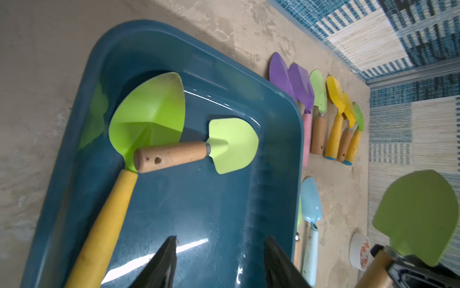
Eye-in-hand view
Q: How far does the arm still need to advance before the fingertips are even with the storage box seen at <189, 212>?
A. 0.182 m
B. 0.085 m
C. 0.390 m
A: B. 0.085 m
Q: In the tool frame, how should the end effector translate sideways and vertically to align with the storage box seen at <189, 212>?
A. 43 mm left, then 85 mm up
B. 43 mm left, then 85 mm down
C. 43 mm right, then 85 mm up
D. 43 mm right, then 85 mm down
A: B. 43 mm left, then 85 mm down
